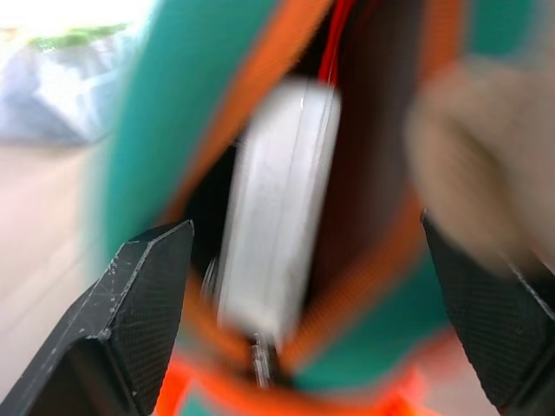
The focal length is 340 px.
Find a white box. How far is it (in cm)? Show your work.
Position in the image: (278, 217)
Edge pixels: (250, 334), (299, 79)
Apparent span = sqrt((299 - 250)**2 + (334 - 79)**2) = 260 px
True span ~ 7.5 cm
Depth = focal length * true span / apparent span = 340 * 7.5 / 260 = 9.8 cm
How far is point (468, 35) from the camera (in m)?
0.074
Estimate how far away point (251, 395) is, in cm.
10.4
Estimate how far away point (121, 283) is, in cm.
6.4
